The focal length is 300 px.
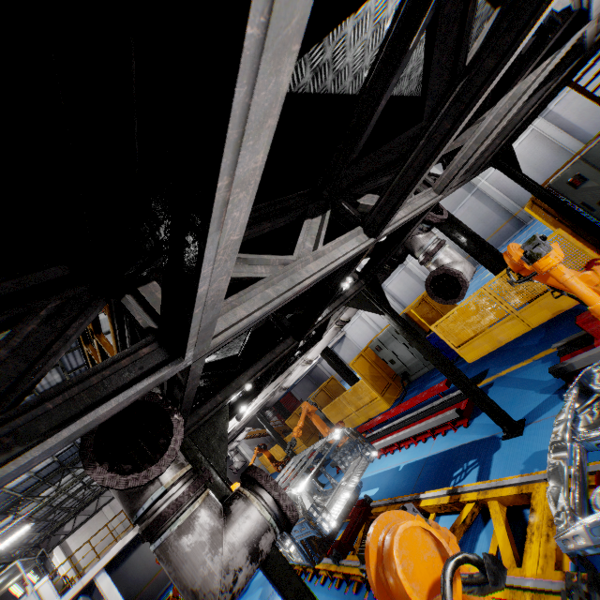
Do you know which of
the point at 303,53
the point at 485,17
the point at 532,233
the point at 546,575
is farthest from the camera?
the point at 532,233

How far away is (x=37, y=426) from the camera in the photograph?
1.12m

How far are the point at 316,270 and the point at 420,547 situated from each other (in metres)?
1.71

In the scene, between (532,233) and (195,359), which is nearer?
(195,359)

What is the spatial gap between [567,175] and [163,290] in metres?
9.01

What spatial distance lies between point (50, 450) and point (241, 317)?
1.01 meters

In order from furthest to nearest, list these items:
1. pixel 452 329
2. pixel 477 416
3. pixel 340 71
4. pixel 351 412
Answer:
pixel 351 412, pixel 452 329, pixel 477 416, pixel 340 71

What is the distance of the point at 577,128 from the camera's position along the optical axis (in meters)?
16.5

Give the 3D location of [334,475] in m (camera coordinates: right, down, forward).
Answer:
(1.21, 6.20, 10.59)

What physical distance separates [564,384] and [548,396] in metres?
0.29

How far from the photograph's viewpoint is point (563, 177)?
22.3 ft

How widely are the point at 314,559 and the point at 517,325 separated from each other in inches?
274

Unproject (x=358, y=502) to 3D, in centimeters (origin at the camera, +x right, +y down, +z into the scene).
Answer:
(121, 420, 620)

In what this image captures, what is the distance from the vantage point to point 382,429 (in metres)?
9.02

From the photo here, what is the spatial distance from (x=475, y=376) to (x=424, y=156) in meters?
7.25

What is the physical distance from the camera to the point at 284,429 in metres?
35.6

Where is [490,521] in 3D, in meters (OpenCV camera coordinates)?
(2.49, 2.90, 3.92)

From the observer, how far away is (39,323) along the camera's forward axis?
133 cm

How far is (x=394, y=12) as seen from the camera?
6.50 feet

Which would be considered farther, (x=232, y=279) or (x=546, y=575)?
(x=546, y=575)

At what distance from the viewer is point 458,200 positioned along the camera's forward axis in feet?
71.0

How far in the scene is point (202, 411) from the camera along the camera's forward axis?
330cm
